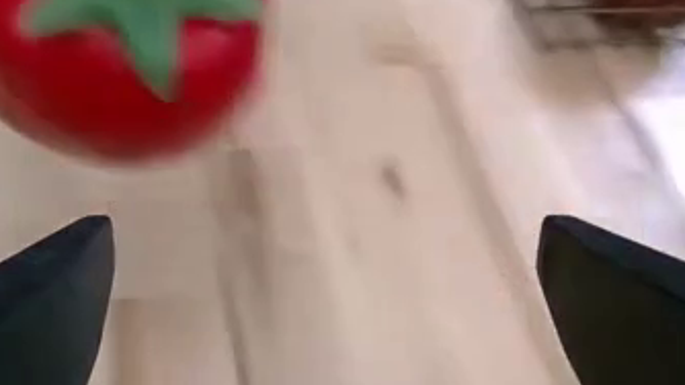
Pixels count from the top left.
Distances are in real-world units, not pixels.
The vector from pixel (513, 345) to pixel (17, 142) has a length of 8.6 inches.
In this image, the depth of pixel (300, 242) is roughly 11.0 inches.
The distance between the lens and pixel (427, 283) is 11.1 inches.
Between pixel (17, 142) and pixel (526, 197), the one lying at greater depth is pixel (526, 197).
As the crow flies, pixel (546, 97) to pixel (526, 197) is 2.7 inches.
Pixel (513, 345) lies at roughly 10.9 inches from the camera.
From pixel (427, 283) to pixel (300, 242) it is 2.2 inches.
